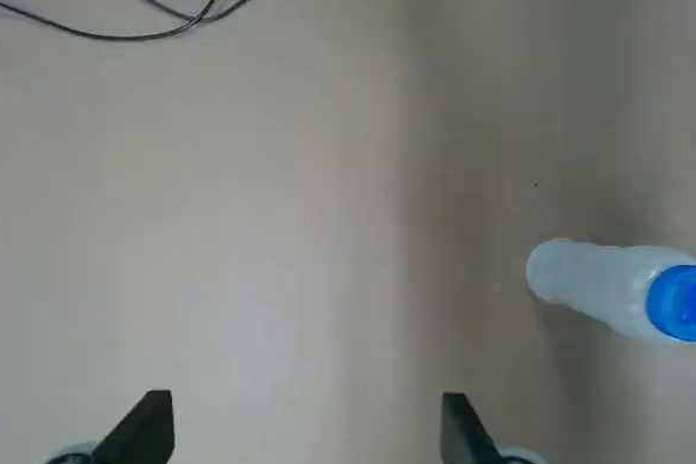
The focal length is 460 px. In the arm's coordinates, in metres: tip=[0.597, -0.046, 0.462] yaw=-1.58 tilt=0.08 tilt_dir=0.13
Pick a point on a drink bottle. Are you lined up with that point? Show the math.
Drink bottle: pixel (615, 291)
Spot straight below the gripper: (338, 274)
Error right in the image ≈ 0.260 m
Error up in the image ≈ 0.000 m
Image right, in the arm's axes = (cos(yaw), sin(yaw)) = (cos(-1.58), sin(-1.58)) = (-0.009, -1.000)
Image up, in the arm's axes = (-sin(yaw), cos(yaw)) = (1.000, -0.009)
Move = error right · image right + error up · image up = 0.260 · (-0.009, -1.000) + 0.000 · (1.000, -0.009) = (-0.002, -0.260) m
Target = tip + move = (0.597, -0.046) + (-0.002, -0.260) = (0.595, -0.306) m
Distance to move = √((-0.002)² + (-0.260)²) = 0.260 m
Lined up (within 0.02 m)? 0.260 ≥ 0.02, so no
